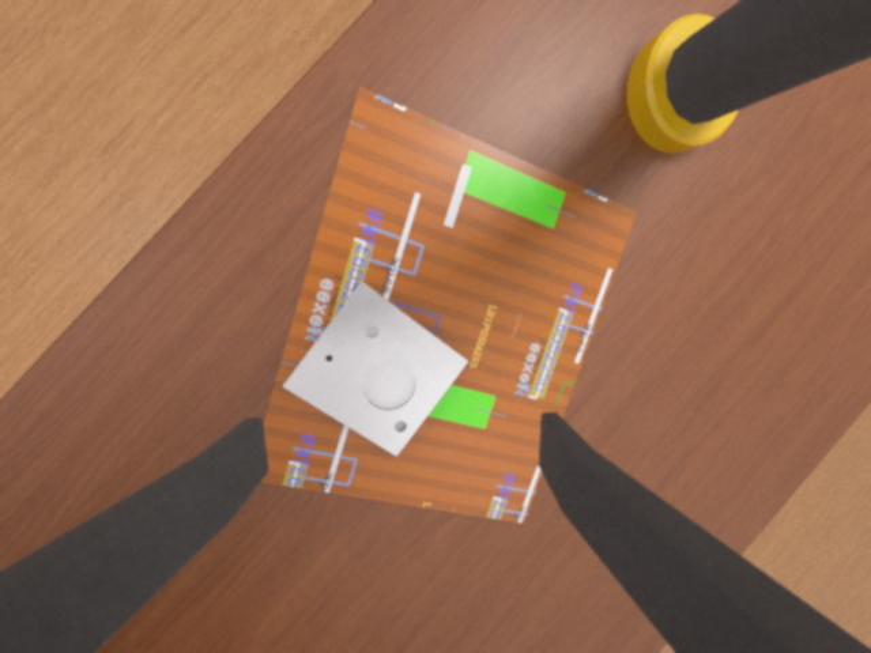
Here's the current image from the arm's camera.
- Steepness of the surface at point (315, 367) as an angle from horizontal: 0°
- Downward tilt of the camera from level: 75°
